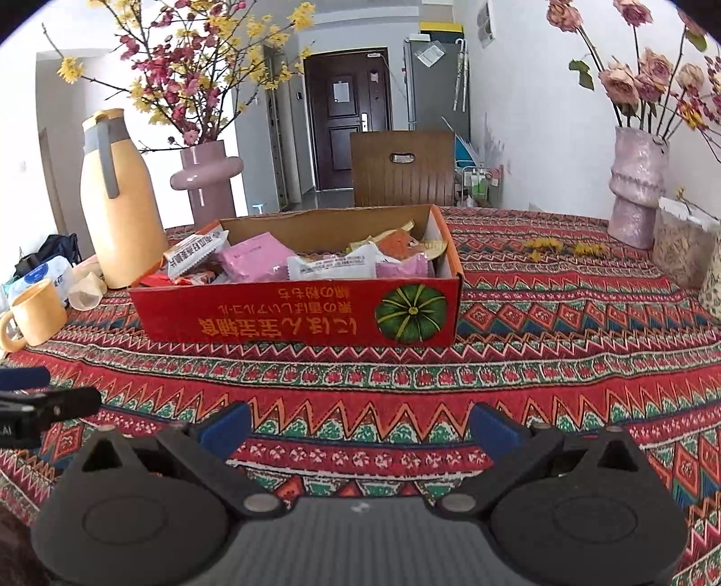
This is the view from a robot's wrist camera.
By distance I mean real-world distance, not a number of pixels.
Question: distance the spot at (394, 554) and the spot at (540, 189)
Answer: 62.4 in

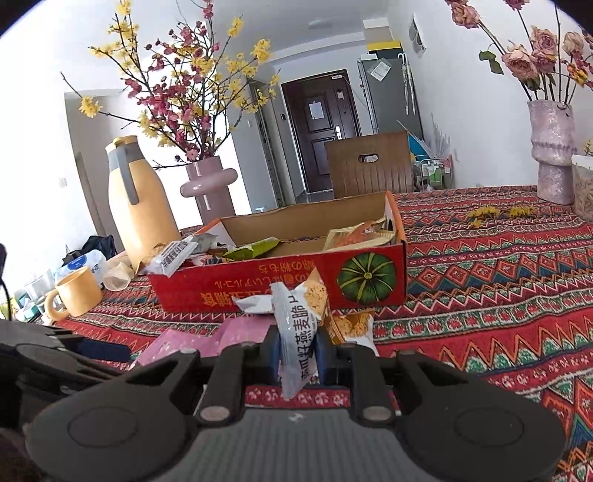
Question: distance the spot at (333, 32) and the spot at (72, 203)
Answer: 163.3 in

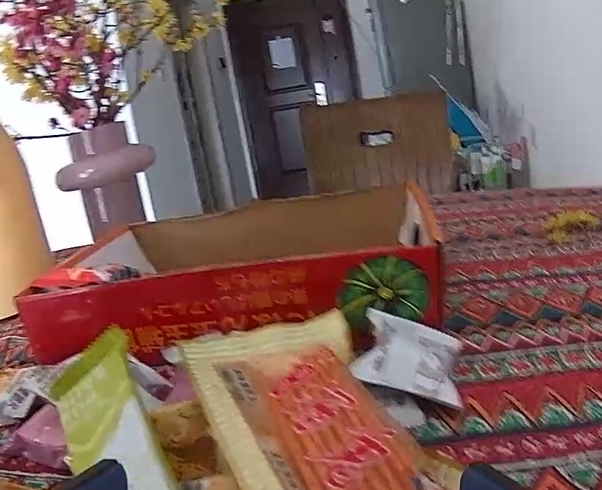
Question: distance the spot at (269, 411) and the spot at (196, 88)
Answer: 162.7 in

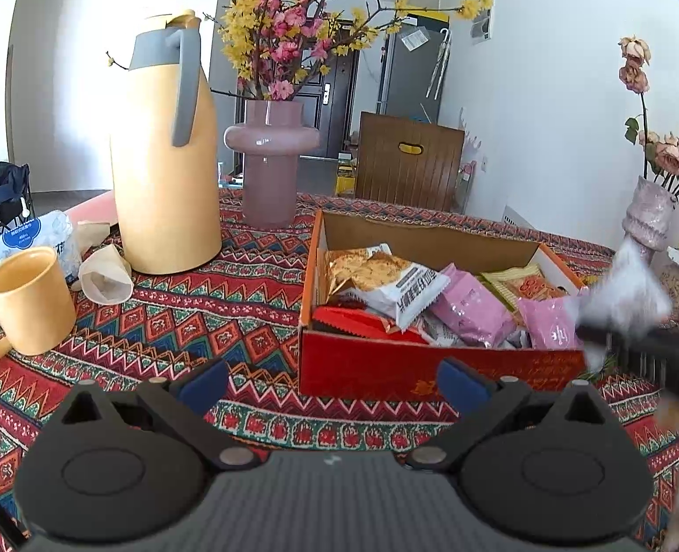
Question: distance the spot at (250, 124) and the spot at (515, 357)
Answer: 17.5 in

